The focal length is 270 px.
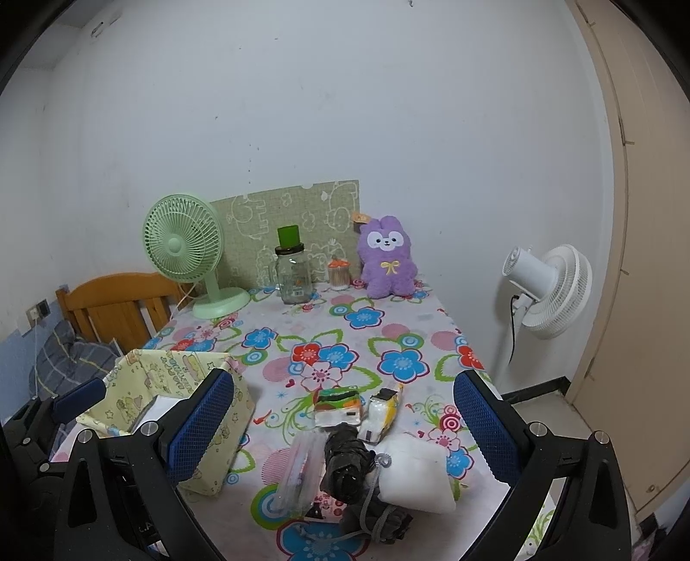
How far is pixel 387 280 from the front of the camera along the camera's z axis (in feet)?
2.02

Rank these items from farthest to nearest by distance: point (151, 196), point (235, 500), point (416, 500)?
point (151, 196) → point (235, 500) → point (416, 500)

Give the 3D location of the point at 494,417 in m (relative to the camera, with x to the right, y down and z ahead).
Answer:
(0.052, 0.041, 0.073)

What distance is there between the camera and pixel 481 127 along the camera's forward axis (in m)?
0.58

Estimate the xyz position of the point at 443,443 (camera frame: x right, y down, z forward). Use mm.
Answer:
(115, 170, 256)

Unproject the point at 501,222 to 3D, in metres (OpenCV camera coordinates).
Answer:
(0.493, -0.227, 0.698)

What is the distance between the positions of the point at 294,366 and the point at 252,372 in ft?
0.24

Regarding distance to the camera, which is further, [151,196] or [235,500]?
[151,196]

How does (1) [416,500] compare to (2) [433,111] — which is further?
(2) [433,111]

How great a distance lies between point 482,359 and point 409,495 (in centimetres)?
87.3

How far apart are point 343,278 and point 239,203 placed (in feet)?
1.21

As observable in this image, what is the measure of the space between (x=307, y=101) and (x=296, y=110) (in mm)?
39

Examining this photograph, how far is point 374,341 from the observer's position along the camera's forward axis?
47.0cm

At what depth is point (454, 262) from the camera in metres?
0.75

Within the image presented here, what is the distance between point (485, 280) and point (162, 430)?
885 millimetres

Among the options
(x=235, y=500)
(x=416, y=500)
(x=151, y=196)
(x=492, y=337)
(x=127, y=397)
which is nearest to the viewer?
(x=416, y=500)

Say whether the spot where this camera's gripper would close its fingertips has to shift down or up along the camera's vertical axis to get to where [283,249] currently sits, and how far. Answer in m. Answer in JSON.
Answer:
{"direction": "up", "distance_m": 0.144}

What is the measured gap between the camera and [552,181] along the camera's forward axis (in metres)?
0.63

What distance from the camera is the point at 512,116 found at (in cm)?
55.6

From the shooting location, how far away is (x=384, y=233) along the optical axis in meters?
0.66

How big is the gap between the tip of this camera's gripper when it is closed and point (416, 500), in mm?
151

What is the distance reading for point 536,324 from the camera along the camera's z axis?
0.58 metres

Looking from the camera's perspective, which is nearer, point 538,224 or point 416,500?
point 416,500

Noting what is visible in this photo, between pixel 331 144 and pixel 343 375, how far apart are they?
57.4cm

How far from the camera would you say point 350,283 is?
73.6 centimetres

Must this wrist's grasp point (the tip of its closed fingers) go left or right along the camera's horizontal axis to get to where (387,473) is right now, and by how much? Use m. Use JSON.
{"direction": "right", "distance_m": 0.038}

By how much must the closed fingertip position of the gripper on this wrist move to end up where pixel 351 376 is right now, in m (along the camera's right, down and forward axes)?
(0.012, 0.085, 0.259)
